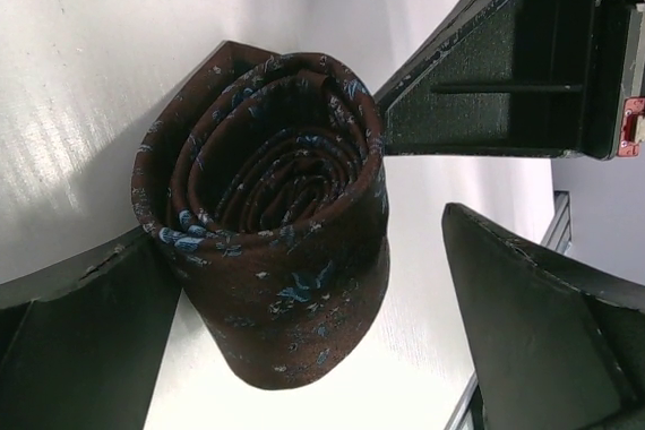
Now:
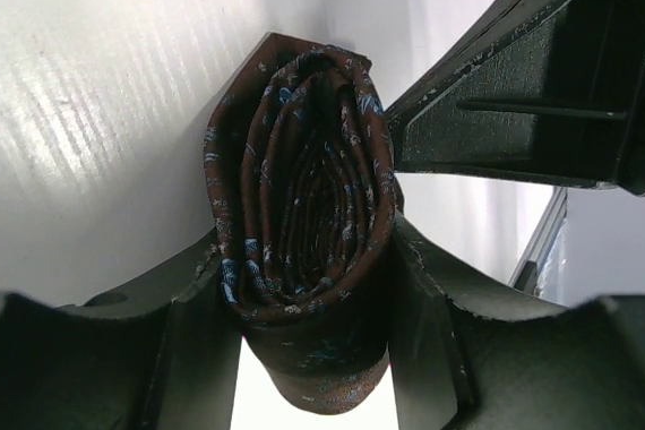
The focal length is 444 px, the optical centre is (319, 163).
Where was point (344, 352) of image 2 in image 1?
[319, 293]
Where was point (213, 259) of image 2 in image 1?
on the gripper
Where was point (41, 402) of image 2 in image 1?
on the gripper
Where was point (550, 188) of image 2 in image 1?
[551, 209]
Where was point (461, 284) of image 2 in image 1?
on the gripper
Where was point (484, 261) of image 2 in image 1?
hidden
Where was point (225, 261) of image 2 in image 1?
on the gripper
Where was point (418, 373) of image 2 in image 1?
on the gripper
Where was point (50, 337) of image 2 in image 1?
on the gripper
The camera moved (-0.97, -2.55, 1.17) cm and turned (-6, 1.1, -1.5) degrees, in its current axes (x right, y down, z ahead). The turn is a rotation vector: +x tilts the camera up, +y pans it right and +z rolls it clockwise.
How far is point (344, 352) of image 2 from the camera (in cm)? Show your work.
In image 1: (319, 293)
Lens distortion: small
Without the rotation = (319, 293) rotated by (6, -1.1, 1.5) degrees = (308, 244)
Shift in y = 244 - 352 = -108 px
Pixels from centre = 244 - 163 = 81 px
Depth = (focal length * move down - pixels from centre * move ahead) / shift = (444 * (-2.55) - 81 * 1.17) / (-108) = (-1132.2 - 94.77) / (-108) = -1226.97 / (-108) = 11.4 cm
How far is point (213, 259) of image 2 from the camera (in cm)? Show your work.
In image 1: it moves with the camera, so can't triangulate
Depth: about 10.0 cm
